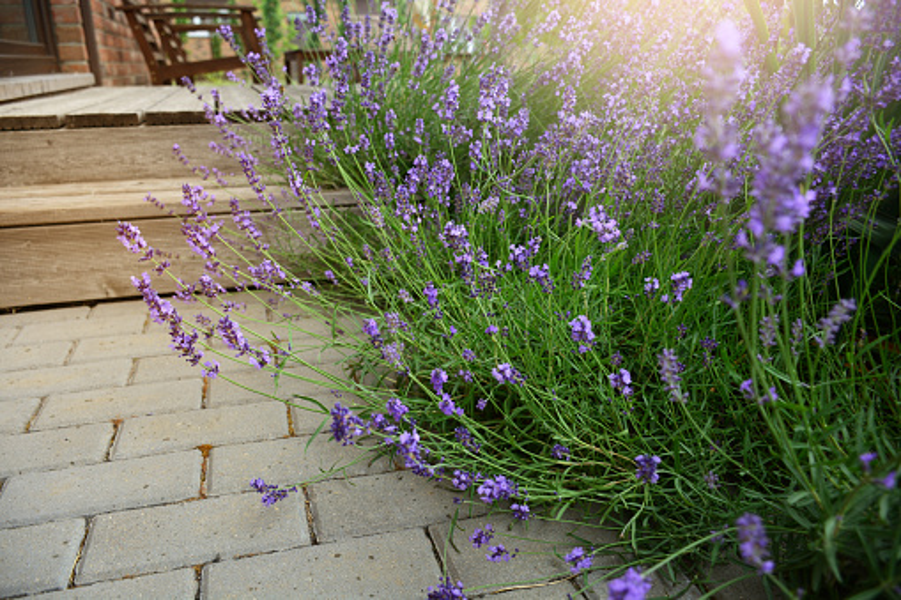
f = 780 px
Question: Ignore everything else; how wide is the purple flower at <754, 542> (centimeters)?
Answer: 1.6cm, roughly.

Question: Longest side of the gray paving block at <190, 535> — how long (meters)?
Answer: Roughly 0.191m at its longest.

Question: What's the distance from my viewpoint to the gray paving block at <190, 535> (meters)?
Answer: About 0.665m from the camera.

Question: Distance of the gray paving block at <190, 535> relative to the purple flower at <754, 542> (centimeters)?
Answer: 46.1cm or so.

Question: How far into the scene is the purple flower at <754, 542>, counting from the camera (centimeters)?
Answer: Depth: 42.3cm.

